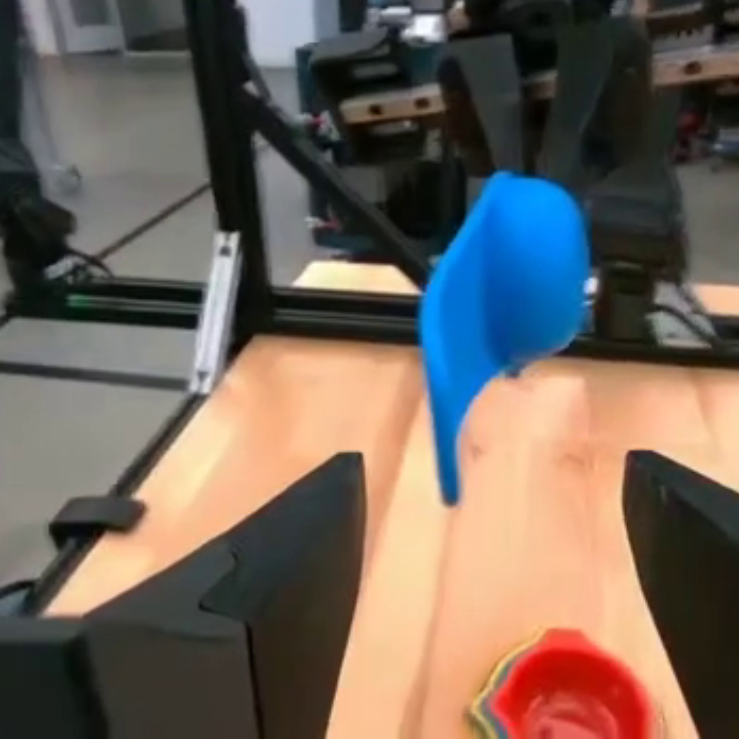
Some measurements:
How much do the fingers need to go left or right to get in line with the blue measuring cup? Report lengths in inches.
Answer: 0.3 inches to the right to line up with the blue measuring cup.
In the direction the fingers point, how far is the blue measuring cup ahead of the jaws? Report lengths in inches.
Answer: Looks like 2.6 inches.
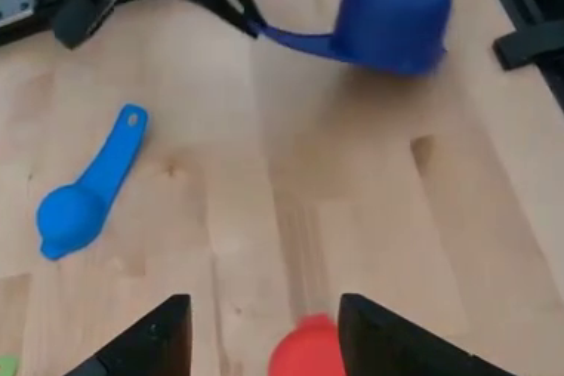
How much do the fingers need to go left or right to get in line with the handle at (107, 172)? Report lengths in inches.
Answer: 4.0 inches to the left to line up with the handle at (107, 172).
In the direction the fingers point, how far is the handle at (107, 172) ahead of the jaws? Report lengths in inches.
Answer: Looks like 10.4 inches.
